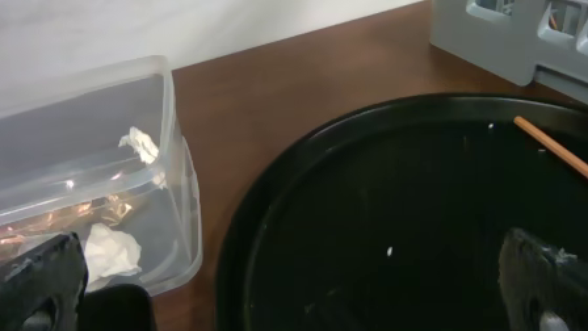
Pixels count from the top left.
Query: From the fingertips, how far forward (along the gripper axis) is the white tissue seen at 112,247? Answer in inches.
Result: 5.7 in
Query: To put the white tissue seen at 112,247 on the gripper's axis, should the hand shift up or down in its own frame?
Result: down
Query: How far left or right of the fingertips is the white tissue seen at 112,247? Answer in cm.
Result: left by 12.4 cm
